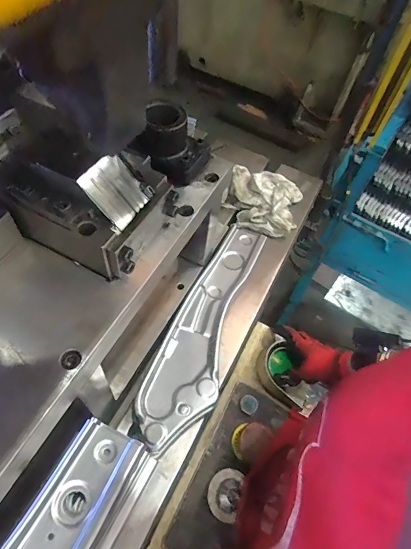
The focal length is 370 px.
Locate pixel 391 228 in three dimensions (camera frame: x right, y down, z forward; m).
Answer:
(0.591, -0.144, 1.164)

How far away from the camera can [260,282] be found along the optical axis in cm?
71.3

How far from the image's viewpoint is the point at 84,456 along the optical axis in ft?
1.401

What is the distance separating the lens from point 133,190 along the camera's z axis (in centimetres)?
41.6

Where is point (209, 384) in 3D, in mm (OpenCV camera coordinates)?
(6, 171, 567)

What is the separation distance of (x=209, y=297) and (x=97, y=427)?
29.6cm

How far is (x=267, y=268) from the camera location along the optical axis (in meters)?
0.724

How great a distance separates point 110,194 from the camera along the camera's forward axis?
1.303ft

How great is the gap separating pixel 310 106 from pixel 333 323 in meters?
1.644

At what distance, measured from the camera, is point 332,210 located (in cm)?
98.3

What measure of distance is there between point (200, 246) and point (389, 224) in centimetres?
78.1

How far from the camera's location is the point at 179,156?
0.512 m

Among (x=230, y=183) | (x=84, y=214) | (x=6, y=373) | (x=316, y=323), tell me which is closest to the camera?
(x=84, y=214)

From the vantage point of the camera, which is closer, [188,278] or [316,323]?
[188,278]

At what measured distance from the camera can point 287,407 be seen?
2.026ft

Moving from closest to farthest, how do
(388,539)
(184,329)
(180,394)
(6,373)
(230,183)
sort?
(388,539)
(6,373)
(180,394)
(184,329)
(230,183)

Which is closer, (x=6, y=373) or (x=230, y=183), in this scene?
(x=6, y=373)

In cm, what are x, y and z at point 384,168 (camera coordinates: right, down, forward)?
(51.1, -30.4, 104.6)

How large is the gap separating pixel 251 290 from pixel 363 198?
2.197ft

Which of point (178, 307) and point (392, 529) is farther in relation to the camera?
point (178, 307)

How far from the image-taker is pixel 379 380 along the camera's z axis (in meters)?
0.268

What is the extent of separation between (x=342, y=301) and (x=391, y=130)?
0.875m

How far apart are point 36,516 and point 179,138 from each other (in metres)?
0.491
